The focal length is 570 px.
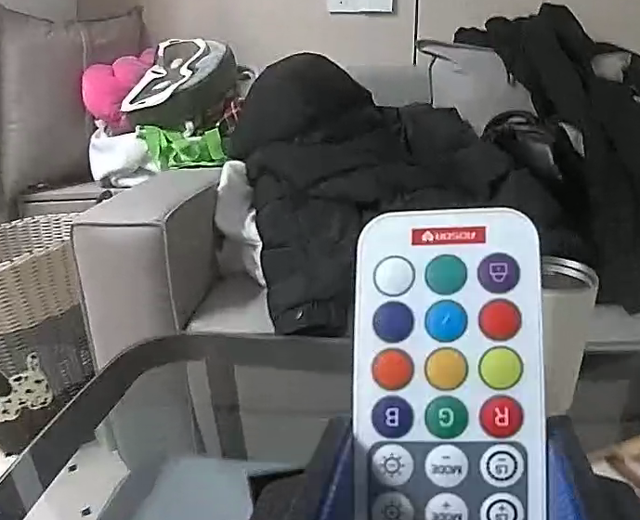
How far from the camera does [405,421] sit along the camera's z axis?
0.367 ft

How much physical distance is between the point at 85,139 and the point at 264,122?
0.533 metres

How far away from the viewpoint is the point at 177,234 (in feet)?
2.943

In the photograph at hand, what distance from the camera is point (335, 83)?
1150mm

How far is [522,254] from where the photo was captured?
113 millimetres

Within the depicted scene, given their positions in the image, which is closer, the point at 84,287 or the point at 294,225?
the point at 84,287

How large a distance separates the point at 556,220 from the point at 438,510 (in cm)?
84.2

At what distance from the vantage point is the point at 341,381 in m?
0.586

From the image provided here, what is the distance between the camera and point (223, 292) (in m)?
1.009

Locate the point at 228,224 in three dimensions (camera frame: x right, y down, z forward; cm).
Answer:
(-17.3, -6.6, 105.6)

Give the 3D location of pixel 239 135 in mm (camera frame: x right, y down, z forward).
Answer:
(-180, -266, 1206)

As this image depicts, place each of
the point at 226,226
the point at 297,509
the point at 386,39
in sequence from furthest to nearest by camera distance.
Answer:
the point at 386,39
the point at 226,226
the point at 297,509

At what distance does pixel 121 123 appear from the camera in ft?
4.172

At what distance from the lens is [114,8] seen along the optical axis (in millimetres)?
1522

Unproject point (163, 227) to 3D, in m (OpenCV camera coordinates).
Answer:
(-0.240, -0.050, 0.846)

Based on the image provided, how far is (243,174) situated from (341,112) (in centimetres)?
23.8

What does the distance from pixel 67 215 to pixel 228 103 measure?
0.466 metres

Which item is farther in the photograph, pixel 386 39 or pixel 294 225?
pixel 386 39

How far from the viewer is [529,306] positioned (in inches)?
4.33

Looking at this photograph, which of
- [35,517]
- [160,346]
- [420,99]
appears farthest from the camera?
[420,99]

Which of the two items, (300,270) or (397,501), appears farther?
(300,270)

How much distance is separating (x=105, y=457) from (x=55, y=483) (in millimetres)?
55

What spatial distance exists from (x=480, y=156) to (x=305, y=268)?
1.204 ft
